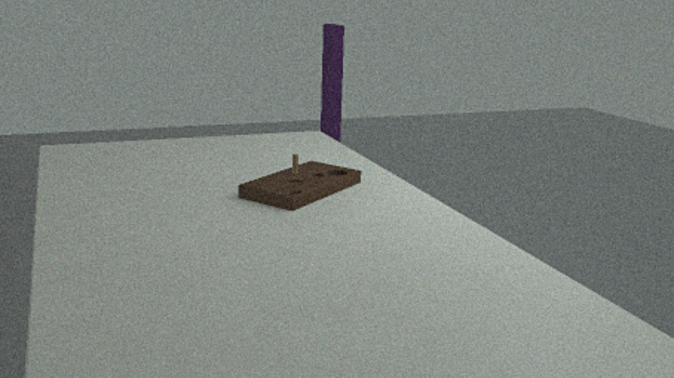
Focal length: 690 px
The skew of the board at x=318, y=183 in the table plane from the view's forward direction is 33 deg.
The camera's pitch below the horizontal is 17 deg.
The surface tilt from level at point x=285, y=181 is 1 deg.
